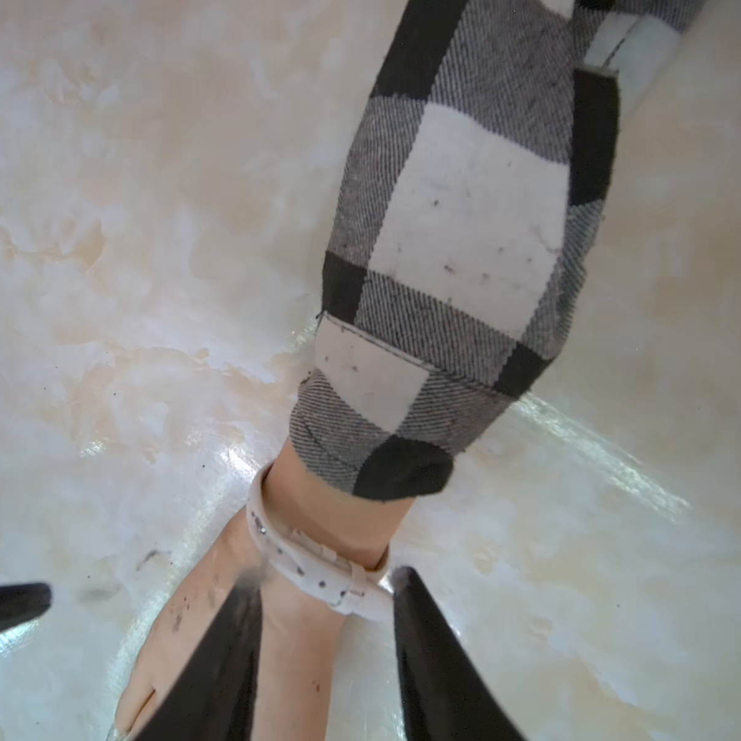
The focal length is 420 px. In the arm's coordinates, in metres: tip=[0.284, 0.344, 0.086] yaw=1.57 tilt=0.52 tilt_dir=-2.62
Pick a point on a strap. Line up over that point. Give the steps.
Strap: pixel (338, 588)
Spot straight below the gripper: (343, 554)
Error right in the image ≈ -0.001 m
Error up in the image ≈ -0.009 m
Image right, in the arm's axes = (cos(yaw), sin(yaw)) = (cos(1.57), sin(1.57)) = (0.001, 1.000)
Image up, in the arm's axes = (-sin(yaw), cos(yaw)) = (-1.000, 0.001)
Move = error right * image right + error up * image up = -0.001 * (0.001, 1.000) + (-0.009) * (-1.000, 0.001) = (0.009, -0.001) m
Goal = tip + move = (0.284, 0.344) + (0.009, -0.001) = (0.293, 0.343) m
Distance to move = sqrt(0.009^2 + (-0.001)^2) = 0.009 m
Lined up before moving (within 0.02 m)? 0.009 < 0.02, so yes
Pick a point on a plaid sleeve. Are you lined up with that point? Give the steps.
Plaid sleeve: pixel (478, 168)
Spot straight below the gripper: (343, 554)
Error right in the image ≈ 0.033 m
Error up in the image ≈ 0.088 m
Image right, in the arm's axes = (cos(yaw), sin(yaw)) = (cos(1.57), sin(1.57)) = (0.001, 1.000)
Image up, in the arm's axes = (-sin(yaw), cos(yaw)) = (-1.000, 0.001)
Move = error right * image right + error up * image up = 0.033 * (0.001, 1.000) + 0.088 * (-1.000, 0.001) = (-0.088, 0.033) m
Goal = tip + move = (0.284, 0.344) + (-0.088, 0.033) = (0.196, 0.377) m
Distance to move = sqrt((-0.088)^2 + 0.033^2) = 0.094 m
Lined up (within 0.02 m)? 0.094 >= 0.02, so no
